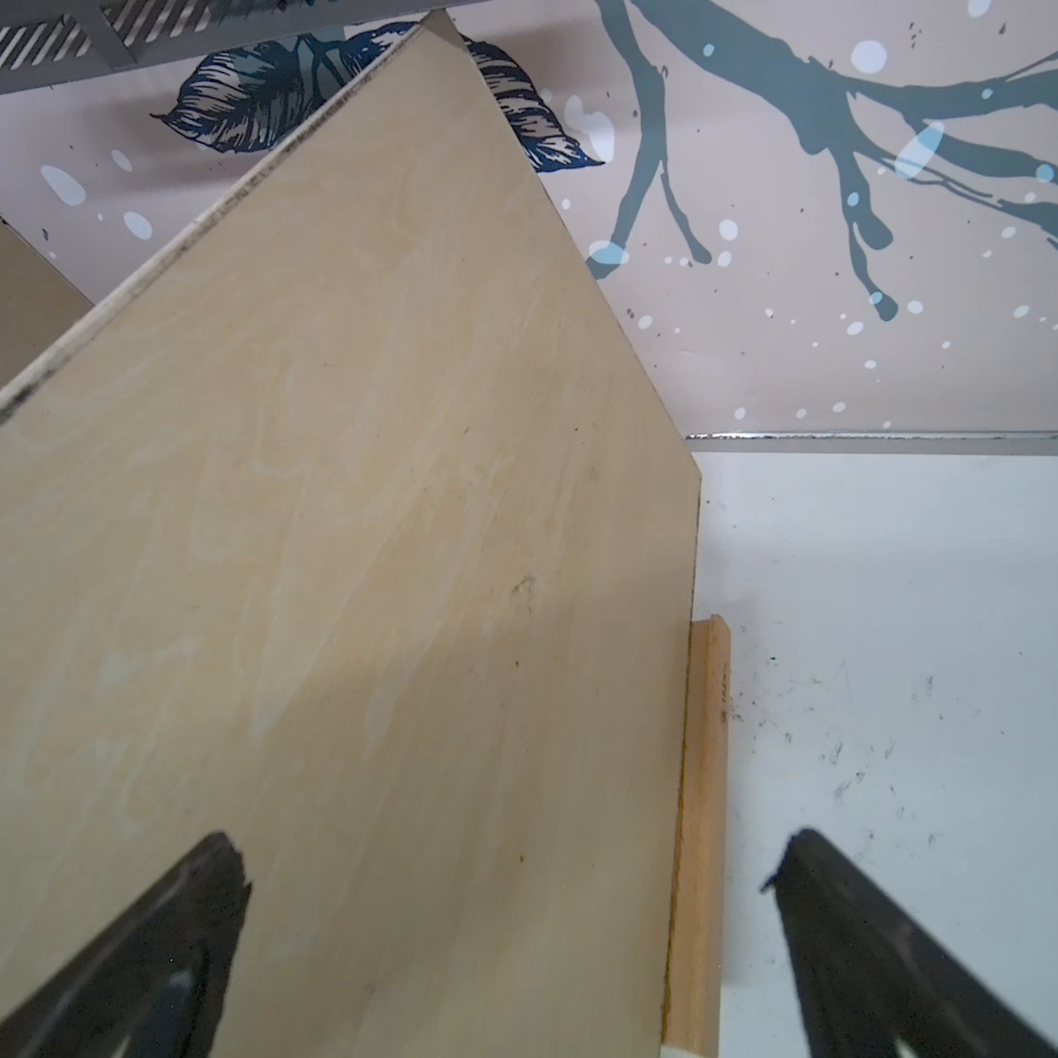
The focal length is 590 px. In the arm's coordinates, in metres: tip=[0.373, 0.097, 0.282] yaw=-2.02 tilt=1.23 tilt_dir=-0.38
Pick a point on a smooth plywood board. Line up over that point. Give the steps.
Smooth plywood board: pixel (289, 592)
Where the gripper would land: (590, 1009)
Offset right in the image ≈ -0.058 m
Offset up in the image ≈ 0.061 m
Image right, in the arm's axes = (cos(yaw), sin(yaw)) = (cos(-2.02), sin(-2.02)) = (-0.434, -0.901)
Image up, in the arm's axes = (-sin(yaw), cos(yaw)) = (0.901, -0.434)
Move = offset right × image right + offset up × image up = -0.058 × (-0.434, -0.901) + 0.061 × (0.901, -0.434) = (0.080, 0.026) m
Target = tip + move = (0.373, 0.097) + (0.080, 0.026) = (0.453, 0.123) m
Distance to move = √(0.080² + 0.026²) = 0.084 m
Lined up before moving (within 0.02 m)? 0.084 ≥ 0.02, so no
